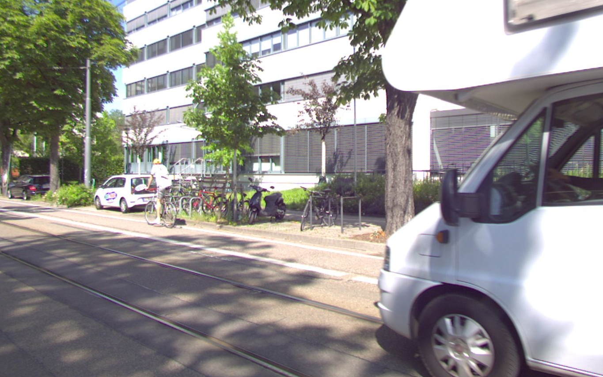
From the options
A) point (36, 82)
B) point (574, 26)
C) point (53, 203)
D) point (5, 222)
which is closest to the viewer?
point (574, 26)

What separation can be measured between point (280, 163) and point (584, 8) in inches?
997

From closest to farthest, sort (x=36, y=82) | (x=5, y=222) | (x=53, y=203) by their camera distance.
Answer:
(x=5, y=222) → (x=53, y=203) → (x=36, y=82)

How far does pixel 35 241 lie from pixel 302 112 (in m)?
17.7

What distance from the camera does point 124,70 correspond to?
1745 inches

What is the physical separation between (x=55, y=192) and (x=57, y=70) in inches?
256

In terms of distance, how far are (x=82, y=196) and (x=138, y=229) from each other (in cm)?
1009

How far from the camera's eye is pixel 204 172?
2902cm

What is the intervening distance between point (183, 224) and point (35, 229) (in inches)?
159

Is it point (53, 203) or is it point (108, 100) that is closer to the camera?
point (53, 203)

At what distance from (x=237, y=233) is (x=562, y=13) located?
1060 cm

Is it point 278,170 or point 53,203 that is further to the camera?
point 278,170

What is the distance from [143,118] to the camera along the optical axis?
3562 centimetres

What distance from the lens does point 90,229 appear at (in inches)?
490

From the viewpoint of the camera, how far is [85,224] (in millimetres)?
13794

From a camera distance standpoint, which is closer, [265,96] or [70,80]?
[265,96]

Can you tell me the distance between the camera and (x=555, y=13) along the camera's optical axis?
2371 millimetres

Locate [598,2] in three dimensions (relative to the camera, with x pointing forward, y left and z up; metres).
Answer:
(2.24, -1.56, 0.95)

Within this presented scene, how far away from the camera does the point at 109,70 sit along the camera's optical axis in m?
28.0

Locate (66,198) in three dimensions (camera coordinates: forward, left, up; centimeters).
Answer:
(2110, 1111, -45)

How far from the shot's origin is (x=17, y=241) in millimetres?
9925

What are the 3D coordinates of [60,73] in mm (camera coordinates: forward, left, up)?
(21916, 11978, 5570)

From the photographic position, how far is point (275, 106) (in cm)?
1387
